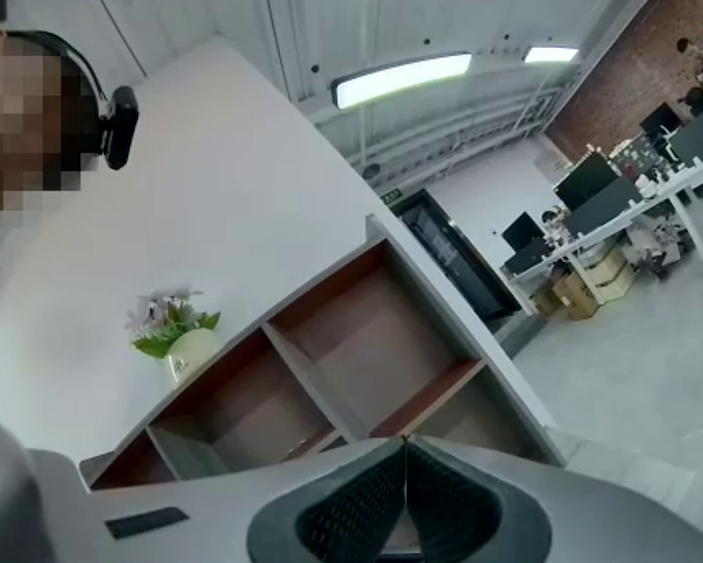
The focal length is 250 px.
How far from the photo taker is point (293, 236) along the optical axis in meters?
0.599

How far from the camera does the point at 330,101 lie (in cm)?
181.8

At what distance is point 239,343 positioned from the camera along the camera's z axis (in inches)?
15.80

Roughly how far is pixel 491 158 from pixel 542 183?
1.023 metres

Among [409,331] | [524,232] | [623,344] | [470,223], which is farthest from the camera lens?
[470,223]

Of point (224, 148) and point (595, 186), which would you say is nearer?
point (224, 148)

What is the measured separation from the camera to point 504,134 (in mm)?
3573

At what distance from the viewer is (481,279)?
340.6 cm

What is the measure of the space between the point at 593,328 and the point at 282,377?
8.936ft

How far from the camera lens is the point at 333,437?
341 mm

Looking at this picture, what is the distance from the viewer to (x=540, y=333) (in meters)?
2.447

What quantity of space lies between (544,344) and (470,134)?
325.7 cm

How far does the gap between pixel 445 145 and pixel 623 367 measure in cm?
362.1

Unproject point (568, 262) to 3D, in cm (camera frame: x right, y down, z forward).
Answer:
(235.6, -29.0, 210.7)

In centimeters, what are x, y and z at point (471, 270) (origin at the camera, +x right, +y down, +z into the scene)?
(180.5, -19.9, 349.9)

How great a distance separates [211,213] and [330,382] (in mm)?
527

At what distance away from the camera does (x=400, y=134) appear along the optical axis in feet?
8.588

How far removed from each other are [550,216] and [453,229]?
1.428 m

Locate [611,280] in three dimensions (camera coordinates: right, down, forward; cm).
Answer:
(256.2, -10.5, 166.6)

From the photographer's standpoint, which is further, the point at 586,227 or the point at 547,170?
the point at 547,170

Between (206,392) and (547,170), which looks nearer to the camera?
(206,392)

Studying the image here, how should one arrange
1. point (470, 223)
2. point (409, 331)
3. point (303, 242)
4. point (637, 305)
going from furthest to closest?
point (470, 223) > point (637, 305) > point (303, 242) > point (409, 331)

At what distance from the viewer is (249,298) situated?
56.1 centimetres
